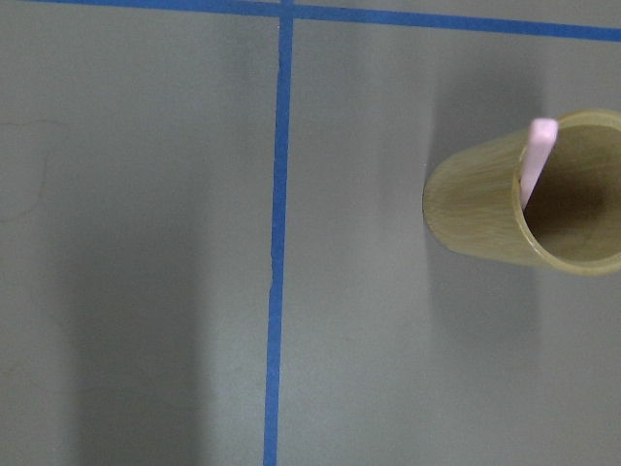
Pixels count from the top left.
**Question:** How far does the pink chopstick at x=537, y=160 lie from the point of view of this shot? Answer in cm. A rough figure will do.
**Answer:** 21 centimetres.

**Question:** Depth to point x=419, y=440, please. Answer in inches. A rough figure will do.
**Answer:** 14 inches.

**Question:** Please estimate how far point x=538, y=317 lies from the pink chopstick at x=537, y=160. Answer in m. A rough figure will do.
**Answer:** 0.19 metres.

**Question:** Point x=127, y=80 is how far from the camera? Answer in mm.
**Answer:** 321 millimetres.

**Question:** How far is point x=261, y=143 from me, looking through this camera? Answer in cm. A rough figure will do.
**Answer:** 33 centimetres.

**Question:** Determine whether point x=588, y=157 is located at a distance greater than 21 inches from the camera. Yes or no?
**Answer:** No.

